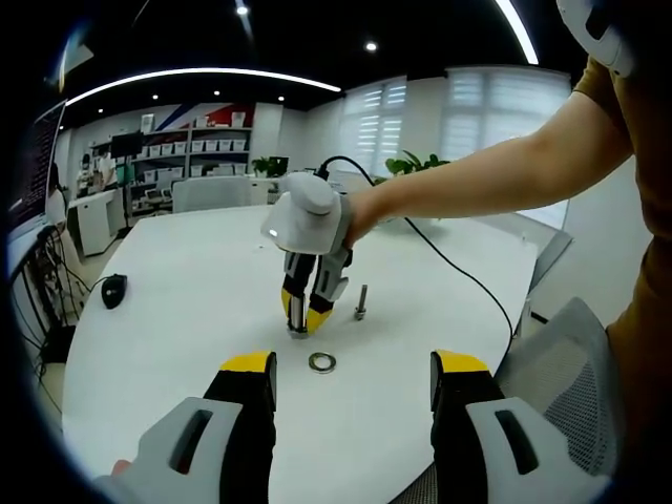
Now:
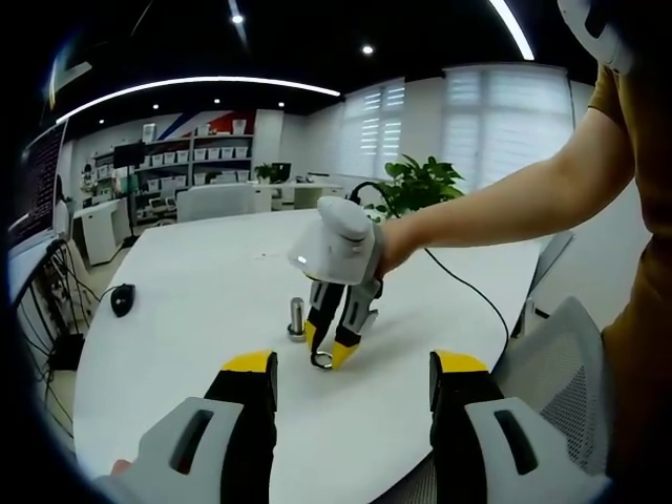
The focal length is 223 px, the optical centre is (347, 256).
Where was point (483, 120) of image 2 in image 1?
[484, 121]
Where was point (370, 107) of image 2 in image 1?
[370, 104]
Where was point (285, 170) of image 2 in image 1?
[282, 164]
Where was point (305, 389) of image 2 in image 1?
[302, 387]
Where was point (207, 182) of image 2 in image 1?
[203, 174]
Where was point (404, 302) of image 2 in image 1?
[404, 299]
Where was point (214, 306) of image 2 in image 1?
[207, 297]
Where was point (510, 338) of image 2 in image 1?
[514, 335]
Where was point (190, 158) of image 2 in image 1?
[187, 149]
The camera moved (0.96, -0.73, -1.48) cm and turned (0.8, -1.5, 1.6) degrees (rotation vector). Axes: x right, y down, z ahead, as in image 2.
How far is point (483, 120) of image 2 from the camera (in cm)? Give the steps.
Same point in image 1: (484, 121)
Lens distortion: too large to triangulate
Depth ≈ 181.1 cm
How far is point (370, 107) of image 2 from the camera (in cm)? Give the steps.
Same point in image 1: (370, 104)
Lens distortion: too large to triangulate
Depth ≈ 323.0 cm
